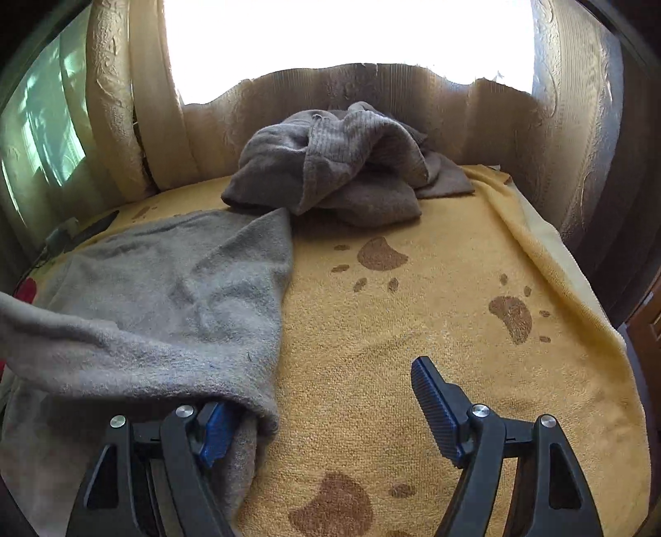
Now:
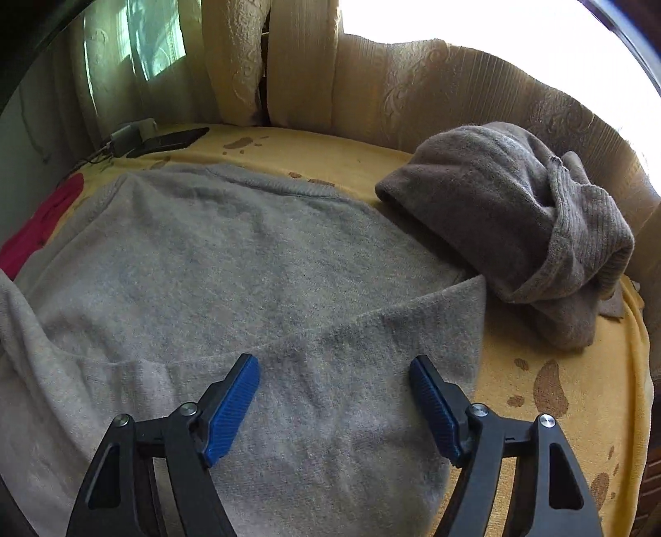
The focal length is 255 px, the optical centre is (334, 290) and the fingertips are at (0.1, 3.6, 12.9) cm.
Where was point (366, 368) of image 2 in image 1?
[216, 275]
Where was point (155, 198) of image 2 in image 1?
[95, 263]
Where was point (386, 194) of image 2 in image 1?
[226, 199]
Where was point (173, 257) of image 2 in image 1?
[115, 285]
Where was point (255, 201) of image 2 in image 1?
[156, 238]
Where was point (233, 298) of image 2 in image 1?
[150, 284]
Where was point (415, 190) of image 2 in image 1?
[238, 187]
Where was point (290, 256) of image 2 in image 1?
[177, 253]
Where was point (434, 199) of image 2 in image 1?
[246, 185]
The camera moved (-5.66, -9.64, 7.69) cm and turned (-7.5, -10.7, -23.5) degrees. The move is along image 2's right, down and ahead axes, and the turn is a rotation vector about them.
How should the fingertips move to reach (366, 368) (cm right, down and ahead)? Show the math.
Match in image 1: (216, 275)
Lens distortion: small
With the camera's turn undone = (216, 275) rotated by (7.5, 10.7, 23.5) degrees = (288, 209)
Disparity in y = 209 - 368 = -159 px
Pixels from centre = 209 - 290 = -81 px
Depth = (focal length * move down - pixels from centre * move ahead) / disparity = (255 * (-9.64) - (-81) * 7.69) / (-159) = (-2458.2 - (-622.89)) / (-159) = -1835.31 / (-159) = 11.5 cm
Right of the camera ~ 1.5 cm
Down from the camera ~ 3.7 cm
Offset = (right, down, depth) - fingertips = (1.5, 3.7, 11.5) - (0.1, 3.6, 12.9) = (1.4, 0.1, -1.4) cm
If I closed now, would that point be between the fingertips? yes
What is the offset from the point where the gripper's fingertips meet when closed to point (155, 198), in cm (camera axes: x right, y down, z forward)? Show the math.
Match in image 1: (95, 263)
Lens distortion: too large to triangulate
Depth ~ 19.3 cm
Right of the camera ~ -17.7 cm
Down from the camera ~ -9.0 cm
Offset = (right, down, depth) - fingertips = (-17.7, -9.0, 19.3) - (0.1, 3.6, 12.9) = (-17.8, -12.6, 6.4) cm
If I closed now, would that point be between the fingertips? no
